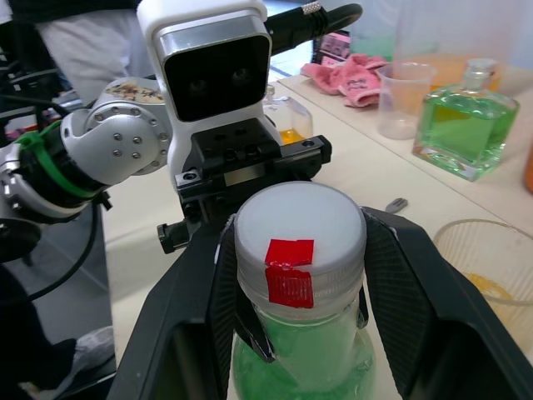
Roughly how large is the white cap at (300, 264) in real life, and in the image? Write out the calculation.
Real size ≈ 4.0 cm
Edges: (300, 182), (300, 319)
Size in pixels = 319 − 182 = 137 px
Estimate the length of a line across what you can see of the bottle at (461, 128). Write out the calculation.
Real size ≈ 13.2 cm
Edges: (446, 170), (488, 59)
Size in pixels = √((488 − 446)² + (170 − 59)²) = 119 px
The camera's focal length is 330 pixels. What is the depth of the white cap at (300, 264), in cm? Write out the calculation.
Distance = focal length × real size ÷ size in pixels = 330 × 4.0 ÷ 137 = 9.6 cm
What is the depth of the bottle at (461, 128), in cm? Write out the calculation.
Distance = focal length × real size ÷ size in pixels = 330 × 13.2 ÷ 119 = 36.6 cm
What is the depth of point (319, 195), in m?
0.097
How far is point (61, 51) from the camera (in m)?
0.913
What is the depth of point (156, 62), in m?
0.113
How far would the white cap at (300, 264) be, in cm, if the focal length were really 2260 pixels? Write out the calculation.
Distance = focal length × real size ÷ size in pixels = 2260 × 4.0 ÷ 137 = 66.0 cm
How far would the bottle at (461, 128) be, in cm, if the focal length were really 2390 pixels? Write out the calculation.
Distance = focal length × real size ÷ size in pixels = 2390 × 13.2 ÷ 119 = 265.1 cm
